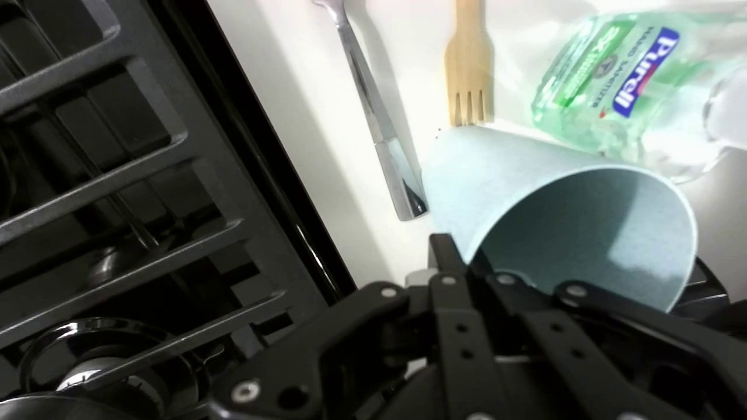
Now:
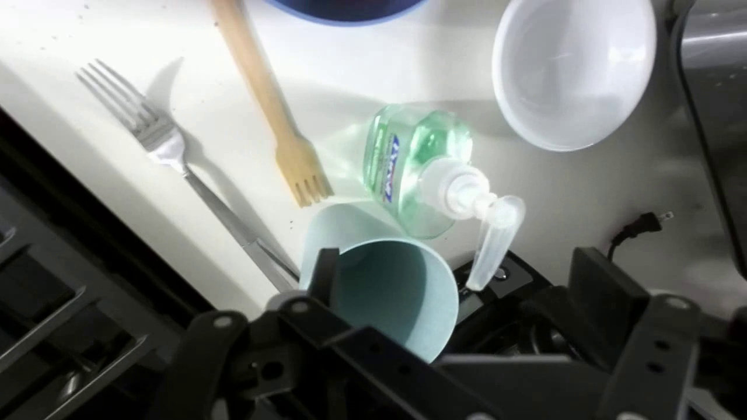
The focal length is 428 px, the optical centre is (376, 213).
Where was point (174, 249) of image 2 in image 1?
[292, 125]
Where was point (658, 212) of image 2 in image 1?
out of view
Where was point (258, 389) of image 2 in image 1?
on the gripper
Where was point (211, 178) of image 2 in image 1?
[365, 43]
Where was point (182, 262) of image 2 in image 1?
[297, 145]
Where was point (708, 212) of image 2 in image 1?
out of view
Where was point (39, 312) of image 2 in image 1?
[110, 160]
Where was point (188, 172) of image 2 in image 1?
[343, 23]
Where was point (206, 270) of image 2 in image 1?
[321, 162]
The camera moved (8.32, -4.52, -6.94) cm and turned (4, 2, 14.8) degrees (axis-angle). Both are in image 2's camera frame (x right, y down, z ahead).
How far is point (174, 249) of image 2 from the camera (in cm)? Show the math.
Match in image 1: (292, 125)
Lens distortion: small
With the camera's turn undone = (292, 125) rotated by (-4, -2, -14.8) degrees = (262, 181)
Parallax in x = 262 - 174 = 88 px
Pixels from centre = 262 - 376 = -114 px
Depth = (focal length * move right - pixels from centre * move ahead) / parallax = (428 * 8.32 - (-114) * (-6.94)) / 88 = (3560.96 - 791.16) / 88 = 2769.8 / 88 = 31.5 cm
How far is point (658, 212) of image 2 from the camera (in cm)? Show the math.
Match in image 1: out of view, so can't triangulate
Estimated depth ~ 42.4 cm
